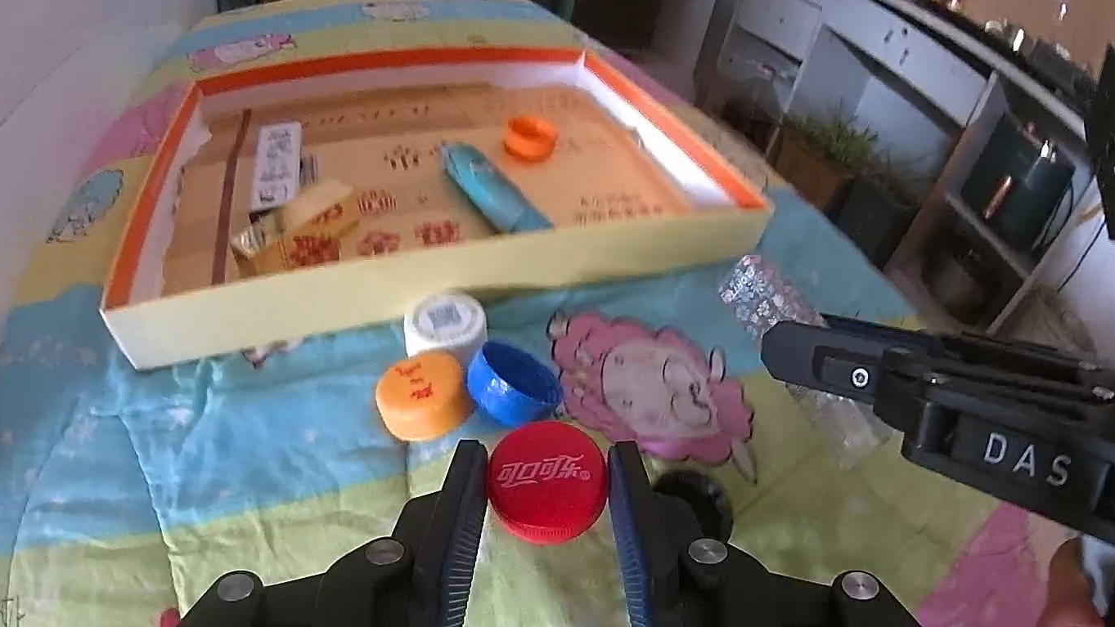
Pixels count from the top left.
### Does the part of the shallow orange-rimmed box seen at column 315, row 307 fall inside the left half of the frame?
Yes.

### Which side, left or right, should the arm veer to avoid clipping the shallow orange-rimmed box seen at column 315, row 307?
Right.

